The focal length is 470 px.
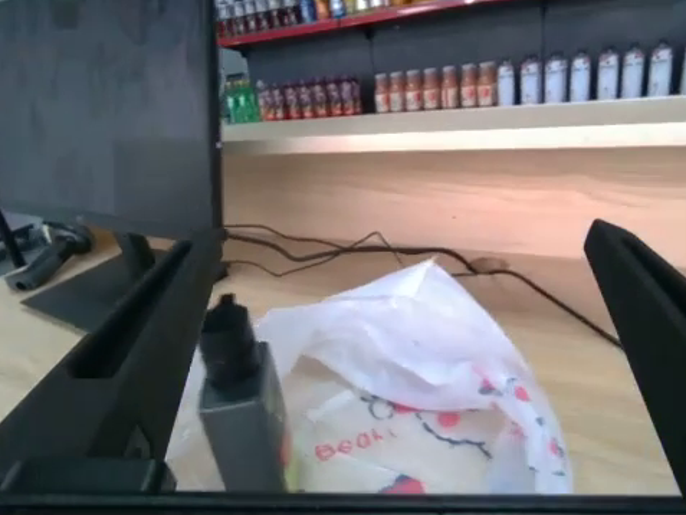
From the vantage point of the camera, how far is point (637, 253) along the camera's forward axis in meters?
0.104

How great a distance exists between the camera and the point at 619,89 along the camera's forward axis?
1.616 m

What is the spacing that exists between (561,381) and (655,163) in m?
0.247

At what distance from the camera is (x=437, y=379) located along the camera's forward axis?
32.7cm

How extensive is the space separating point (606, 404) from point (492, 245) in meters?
0.272

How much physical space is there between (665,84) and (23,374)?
1.869 metres

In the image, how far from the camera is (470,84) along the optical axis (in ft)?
6.104

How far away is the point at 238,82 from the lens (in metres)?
2.242

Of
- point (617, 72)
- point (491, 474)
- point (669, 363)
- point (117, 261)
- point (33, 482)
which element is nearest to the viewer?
point (33, 482)

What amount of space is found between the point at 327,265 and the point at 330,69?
1871 mm

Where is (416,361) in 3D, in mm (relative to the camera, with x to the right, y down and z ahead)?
(53, 77, 338)

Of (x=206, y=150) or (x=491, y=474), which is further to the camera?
(x=206, y=150)

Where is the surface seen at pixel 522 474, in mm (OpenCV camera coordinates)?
(107, 130, 272)

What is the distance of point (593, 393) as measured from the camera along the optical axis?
13.68 inches

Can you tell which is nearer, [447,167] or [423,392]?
[423,392]

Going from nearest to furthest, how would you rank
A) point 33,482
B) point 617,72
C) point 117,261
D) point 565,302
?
point 33,482, point 565,302, point 117,261, point 617,72

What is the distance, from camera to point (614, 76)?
1586mm

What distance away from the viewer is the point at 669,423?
0.278ft

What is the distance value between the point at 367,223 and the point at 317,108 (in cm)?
158.2

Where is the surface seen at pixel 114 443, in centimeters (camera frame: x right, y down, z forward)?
(-3.4, 2.8, 7.2)

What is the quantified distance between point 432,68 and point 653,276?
215.7 cm

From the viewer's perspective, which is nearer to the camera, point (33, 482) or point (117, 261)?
point (33, 482)

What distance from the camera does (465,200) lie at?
0.562m
